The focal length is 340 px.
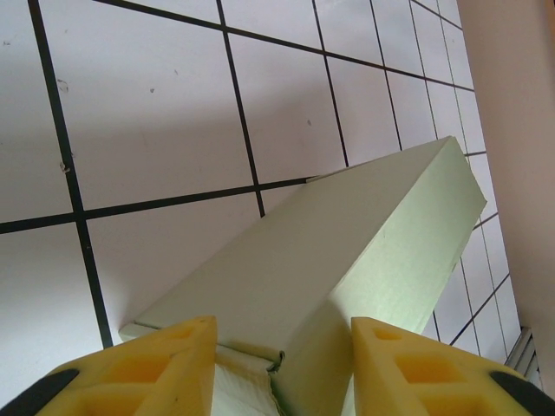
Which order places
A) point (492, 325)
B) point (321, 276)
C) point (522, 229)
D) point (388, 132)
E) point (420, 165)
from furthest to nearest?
point (522, 229), point (492, 325), point (388, 132), point (420, 165), point (321, 276)

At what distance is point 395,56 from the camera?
366mm

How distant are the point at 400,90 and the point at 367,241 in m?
0.31

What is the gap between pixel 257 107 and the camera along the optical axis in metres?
0.22

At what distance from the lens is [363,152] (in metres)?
0.30

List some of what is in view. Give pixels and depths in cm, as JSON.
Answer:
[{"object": "paper box", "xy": [346, 276], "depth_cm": 9.5}]

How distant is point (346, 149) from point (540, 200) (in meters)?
0.45

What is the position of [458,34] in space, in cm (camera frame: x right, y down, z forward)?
(28.4, -27.3, 52.8)

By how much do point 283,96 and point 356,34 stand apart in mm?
136

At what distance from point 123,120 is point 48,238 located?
6.3 centimetres

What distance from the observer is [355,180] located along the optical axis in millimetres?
176

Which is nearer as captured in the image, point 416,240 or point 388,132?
point 416,240

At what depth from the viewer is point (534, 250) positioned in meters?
0.56

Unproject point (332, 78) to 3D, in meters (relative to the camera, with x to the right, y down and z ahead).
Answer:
(0.047, -0.108, 0.281)

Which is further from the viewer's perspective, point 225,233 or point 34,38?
point 225,233

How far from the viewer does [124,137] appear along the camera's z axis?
160 mm

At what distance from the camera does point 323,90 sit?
10.66 inches

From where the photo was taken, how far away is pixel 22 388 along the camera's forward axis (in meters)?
0.12
